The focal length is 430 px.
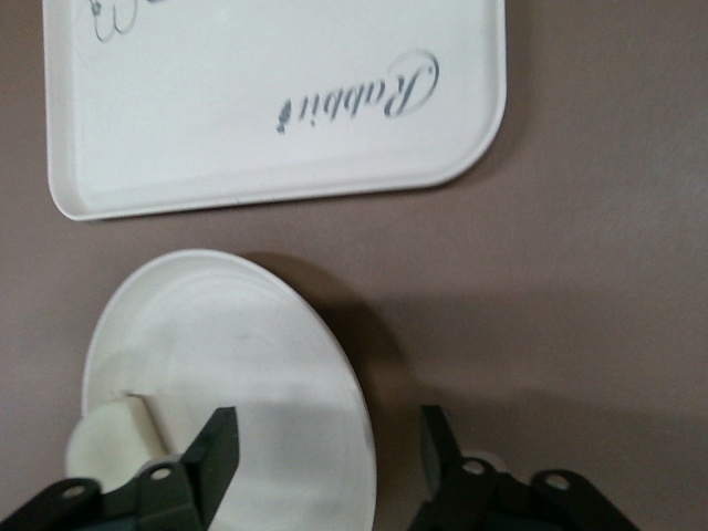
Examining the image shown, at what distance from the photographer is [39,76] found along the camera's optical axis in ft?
1.058

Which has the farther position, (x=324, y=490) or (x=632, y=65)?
(x=324, y=490)

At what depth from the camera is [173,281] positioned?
0.801 feet

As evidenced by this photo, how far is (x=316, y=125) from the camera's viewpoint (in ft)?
0.695

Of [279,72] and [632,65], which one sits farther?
[279,72]

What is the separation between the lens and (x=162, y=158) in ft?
0.850

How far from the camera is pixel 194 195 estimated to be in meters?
0.248

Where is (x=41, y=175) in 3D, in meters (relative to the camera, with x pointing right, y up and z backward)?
(-0.239, 0.070, -0.322)

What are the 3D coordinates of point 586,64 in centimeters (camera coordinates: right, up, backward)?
(8.9, 7.8, -16.4)

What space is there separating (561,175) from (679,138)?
40mm

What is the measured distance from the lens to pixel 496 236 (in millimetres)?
180

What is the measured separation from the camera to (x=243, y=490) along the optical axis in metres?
0.229

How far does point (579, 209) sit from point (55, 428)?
37.4 centimetres

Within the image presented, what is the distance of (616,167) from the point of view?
0.525ft

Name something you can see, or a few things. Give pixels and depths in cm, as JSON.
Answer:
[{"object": "plate", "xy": [232, 364], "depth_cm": 23.3}, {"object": "bun", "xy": [104, 441], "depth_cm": 25.1}]

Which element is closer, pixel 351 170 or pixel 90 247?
pixel 351 170

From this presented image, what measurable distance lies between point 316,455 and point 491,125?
0.556 ft

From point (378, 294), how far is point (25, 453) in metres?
0.326
